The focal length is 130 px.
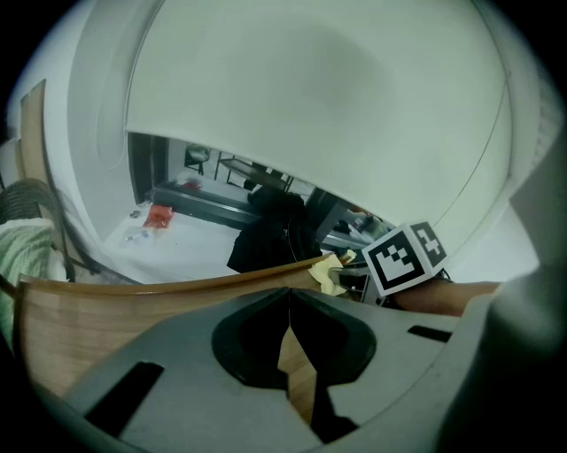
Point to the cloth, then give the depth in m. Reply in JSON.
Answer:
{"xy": [323, 272], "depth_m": 0.260}

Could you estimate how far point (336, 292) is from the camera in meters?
0.244

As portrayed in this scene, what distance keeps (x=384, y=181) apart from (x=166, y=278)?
0.860 metres

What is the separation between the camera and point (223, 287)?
16.8cm

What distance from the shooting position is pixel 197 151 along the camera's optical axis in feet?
3.082

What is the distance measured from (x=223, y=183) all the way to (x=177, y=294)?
907mm

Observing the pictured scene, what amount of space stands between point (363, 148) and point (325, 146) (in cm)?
13.1

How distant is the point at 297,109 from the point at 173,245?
621 mm

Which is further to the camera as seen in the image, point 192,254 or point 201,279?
point 192,254

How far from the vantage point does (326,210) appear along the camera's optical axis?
595 mm

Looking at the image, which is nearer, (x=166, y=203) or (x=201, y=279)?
(x=201, y=279)

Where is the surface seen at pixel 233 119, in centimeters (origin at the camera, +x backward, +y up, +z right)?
(-29.0, 27.7, -13.9)

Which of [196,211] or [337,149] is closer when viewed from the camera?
[337,149]

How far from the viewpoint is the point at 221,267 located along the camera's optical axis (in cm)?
46.1

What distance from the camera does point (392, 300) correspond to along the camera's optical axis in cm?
12.1

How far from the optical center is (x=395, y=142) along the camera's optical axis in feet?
1.109

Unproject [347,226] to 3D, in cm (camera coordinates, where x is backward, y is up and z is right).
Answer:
(-110.9, -2.0, 54.3)

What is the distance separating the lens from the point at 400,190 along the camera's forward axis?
1.522ft
